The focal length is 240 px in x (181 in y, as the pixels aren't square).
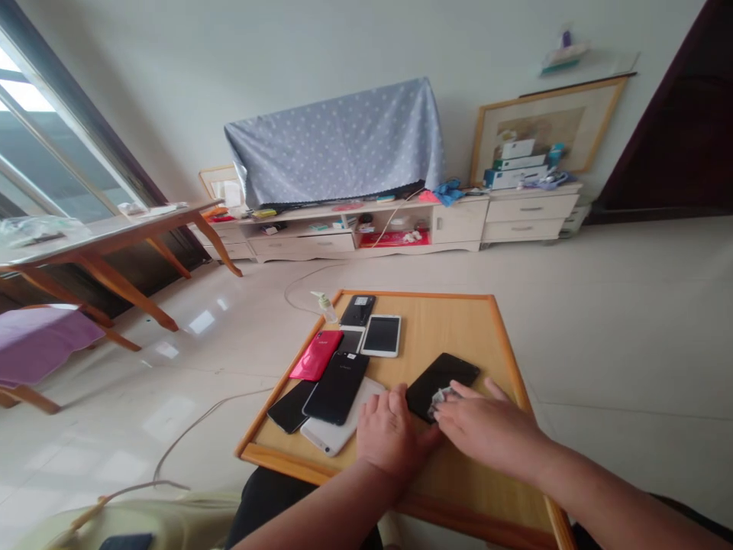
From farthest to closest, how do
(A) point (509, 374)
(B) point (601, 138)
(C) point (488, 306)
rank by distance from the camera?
(B) point (601, 138) → (C) point (488, 306) → (A) point (509, 374)

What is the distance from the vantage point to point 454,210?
168.6 cm

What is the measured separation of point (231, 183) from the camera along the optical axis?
434.7cm

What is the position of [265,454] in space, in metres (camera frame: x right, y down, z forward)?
(-0.159, 0.375, 0.357)

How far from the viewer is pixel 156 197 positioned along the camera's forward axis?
207.4 centimetres

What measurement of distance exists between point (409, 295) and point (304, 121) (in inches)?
65.21

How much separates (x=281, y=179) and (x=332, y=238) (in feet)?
2.181

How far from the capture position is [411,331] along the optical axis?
1.866ft

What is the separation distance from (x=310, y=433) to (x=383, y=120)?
1923 mm

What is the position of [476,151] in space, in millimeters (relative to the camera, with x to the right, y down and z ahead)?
(715, -1075, 1714)

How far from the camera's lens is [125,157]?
1868 mm

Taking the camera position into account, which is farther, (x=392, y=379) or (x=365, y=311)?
(x=365, y=311)

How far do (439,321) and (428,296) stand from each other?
12.4 cm

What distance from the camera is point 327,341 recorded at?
1.808 feet

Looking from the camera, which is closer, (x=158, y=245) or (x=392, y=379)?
(x=392, y=379)

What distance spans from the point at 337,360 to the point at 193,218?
5.930 feet

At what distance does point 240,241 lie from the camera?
7.020ft

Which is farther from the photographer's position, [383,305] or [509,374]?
[383,305]

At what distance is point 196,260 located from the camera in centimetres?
252.1

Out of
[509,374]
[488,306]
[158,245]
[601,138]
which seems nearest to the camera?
[509,374]

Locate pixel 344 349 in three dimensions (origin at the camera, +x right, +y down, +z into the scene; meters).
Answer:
(-0.049, 0.215, 0.521)

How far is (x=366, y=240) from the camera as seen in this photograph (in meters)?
2.126

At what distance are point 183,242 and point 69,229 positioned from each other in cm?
93.0
